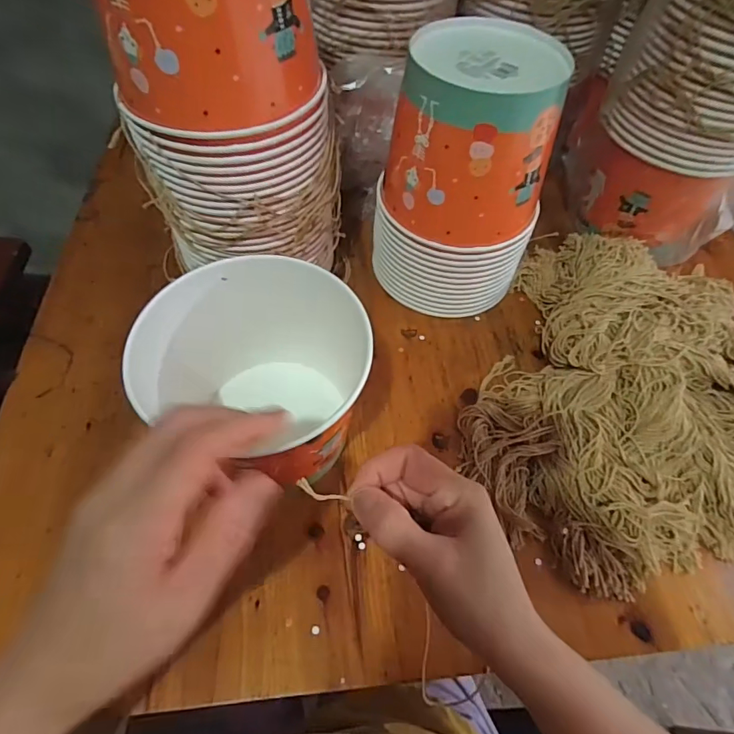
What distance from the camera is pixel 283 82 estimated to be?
1.068ft

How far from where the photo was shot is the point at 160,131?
333mm

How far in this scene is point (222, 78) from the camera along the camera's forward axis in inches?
11.96

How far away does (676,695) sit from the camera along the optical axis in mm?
909

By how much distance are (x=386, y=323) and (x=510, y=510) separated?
223mm

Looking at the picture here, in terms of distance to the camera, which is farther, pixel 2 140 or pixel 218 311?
pixel 2 140

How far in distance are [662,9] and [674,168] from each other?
0.141m

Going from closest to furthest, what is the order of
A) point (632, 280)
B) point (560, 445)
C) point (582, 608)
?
point (582, 608)
point (560, 445)
point (632, 280)

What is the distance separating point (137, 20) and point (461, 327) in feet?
1.213

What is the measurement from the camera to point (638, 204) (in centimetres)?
50.2

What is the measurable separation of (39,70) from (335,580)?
0.885 m

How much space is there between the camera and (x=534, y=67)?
1.179 ft

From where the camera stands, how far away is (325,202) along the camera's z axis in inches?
17.14

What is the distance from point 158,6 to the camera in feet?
0.885

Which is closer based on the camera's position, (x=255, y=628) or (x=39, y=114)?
(x=255, y=628)

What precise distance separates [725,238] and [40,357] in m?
0.811

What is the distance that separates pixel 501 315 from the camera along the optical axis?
1.669 feet

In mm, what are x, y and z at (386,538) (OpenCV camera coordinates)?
(10, 84, 229)

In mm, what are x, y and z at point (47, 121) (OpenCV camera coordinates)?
(-542, -419, 781)

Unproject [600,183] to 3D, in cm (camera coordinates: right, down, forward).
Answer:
(27.2, -21.4, 52.5)

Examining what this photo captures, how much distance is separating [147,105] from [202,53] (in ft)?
0.201

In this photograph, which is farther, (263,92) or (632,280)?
(632,280)

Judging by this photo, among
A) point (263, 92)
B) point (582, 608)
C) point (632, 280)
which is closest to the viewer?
point (263, 92)
